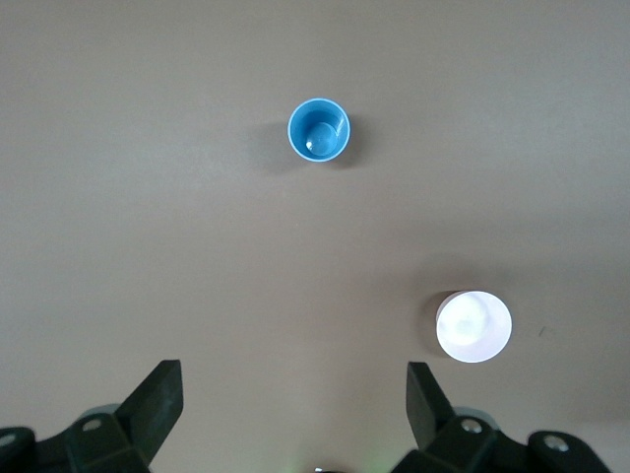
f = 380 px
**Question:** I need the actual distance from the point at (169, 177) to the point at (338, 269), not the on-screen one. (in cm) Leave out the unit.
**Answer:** 31.5

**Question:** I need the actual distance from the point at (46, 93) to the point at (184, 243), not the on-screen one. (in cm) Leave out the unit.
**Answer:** 32.4

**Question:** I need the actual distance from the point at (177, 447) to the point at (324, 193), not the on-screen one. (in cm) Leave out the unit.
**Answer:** 53.6

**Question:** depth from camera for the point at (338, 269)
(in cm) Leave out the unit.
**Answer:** 63.9

